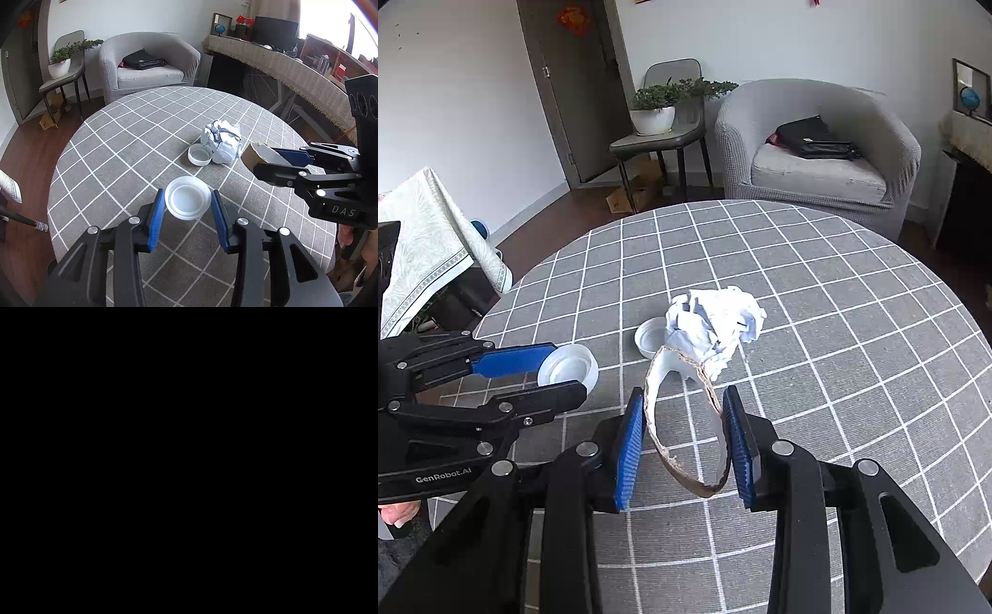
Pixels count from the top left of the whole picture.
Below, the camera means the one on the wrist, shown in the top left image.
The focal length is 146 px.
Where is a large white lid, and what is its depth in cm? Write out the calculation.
Location: (187, 201)
Edge pixels: (187, 175), (187, 220)
Span in pixels = 220 − 175 = 45 px
True span ≈ 3.9 cm
Depth = focal length × true span / span in pixels = 146 × 3.9 / 45 = 12.7 cm
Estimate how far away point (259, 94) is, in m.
1.31
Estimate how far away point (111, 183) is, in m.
0.14
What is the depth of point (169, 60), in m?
1.01
